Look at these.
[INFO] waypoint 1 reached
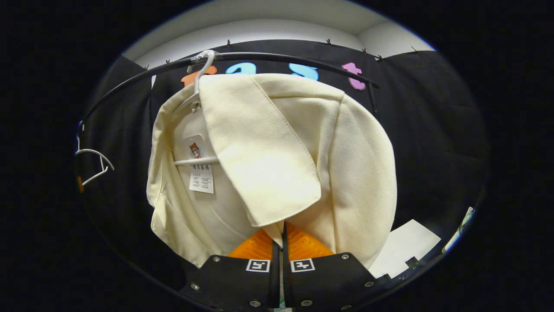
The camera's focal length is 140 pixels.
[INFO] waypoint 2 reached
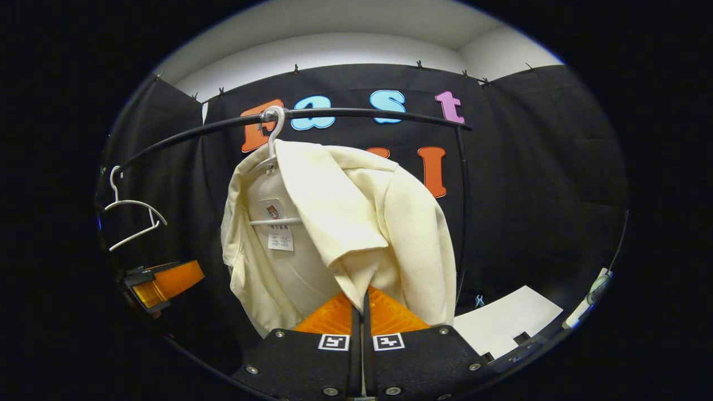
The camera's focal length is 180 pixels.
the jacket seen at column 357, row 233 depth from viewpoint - 6.2 inches
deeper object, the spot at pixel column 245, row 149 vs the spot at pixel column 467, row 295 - the spot at pixel column 467, row 295
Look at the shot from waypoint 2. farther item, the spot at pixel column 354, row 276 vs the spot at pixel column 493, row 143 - the spot at pixel column 493, row 143
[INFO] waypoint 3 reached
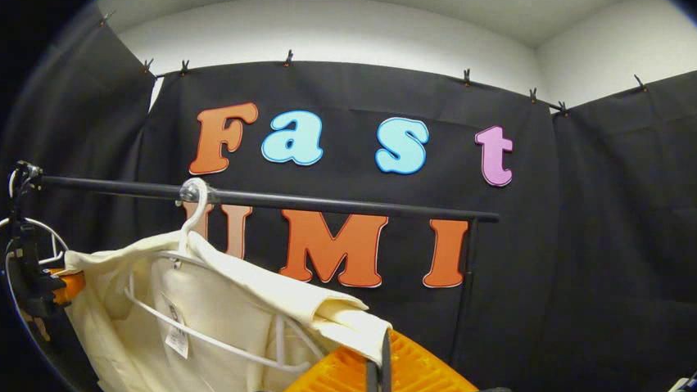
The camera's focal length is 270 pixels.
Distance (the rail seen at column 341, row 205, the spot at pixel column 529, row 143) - 44.0 inches
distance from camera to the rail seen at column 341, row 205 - 14.0 inches
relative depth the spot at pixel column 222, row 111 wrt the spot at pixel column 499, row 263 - 5.7 inches
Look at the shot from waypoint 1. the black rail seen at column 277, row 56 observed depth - 7.4 inches
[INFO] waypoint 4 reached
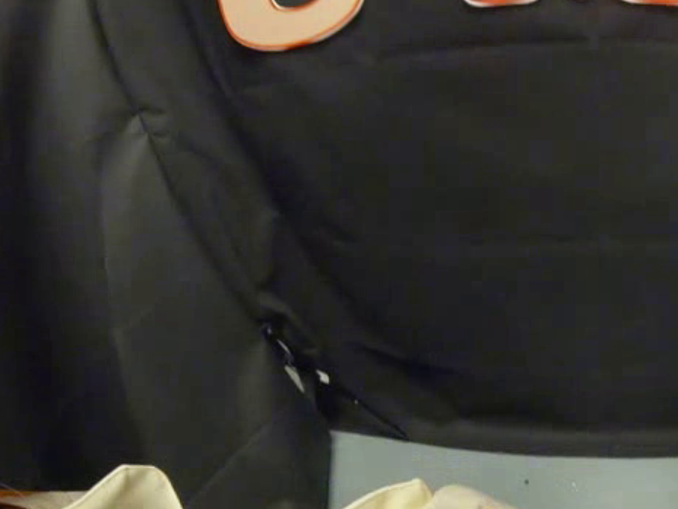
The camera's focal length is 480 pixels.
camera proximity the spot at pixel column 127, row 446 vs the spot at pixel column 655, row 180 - the spot at pixel column 655, row 180
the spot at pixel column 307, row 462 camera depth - 43.6 inches
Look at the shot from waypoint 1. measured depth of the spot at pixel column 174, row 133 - 6.9 inches
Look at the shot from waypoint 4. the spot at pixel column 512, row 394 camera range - 37.8 inches
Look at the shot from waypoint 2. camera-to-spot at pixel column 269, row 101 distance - 35.5 inches
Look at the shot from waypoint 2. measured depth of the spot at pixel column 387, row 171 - 7.6 inches
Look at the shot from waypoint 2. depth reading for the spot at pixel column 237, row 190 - 9.6 inches
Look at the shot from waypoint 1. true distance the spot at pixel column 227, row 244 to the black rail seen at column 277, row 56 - 15.9 inches
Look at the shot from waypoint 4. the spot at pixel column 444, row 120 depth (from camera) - 29.0 inches
